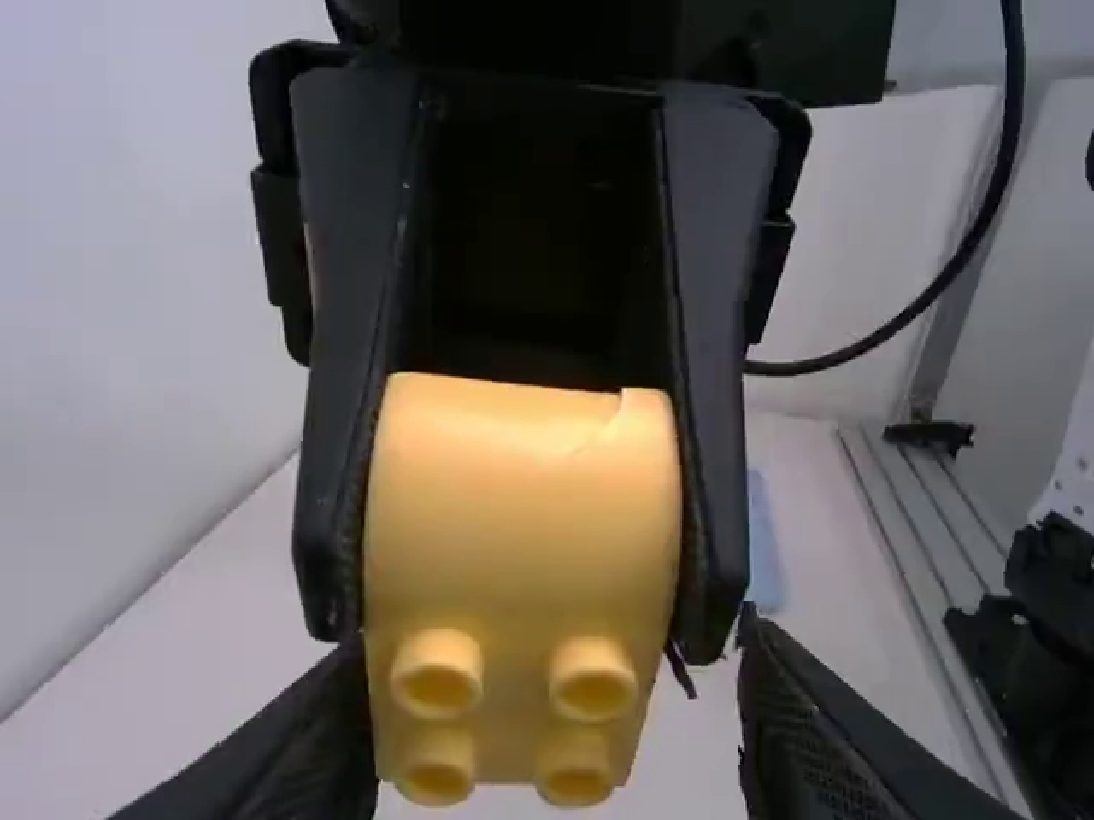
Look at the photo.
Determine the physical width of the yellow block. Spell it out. Three centimetres.
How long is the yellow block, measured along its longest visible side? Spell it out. Five centimetres.
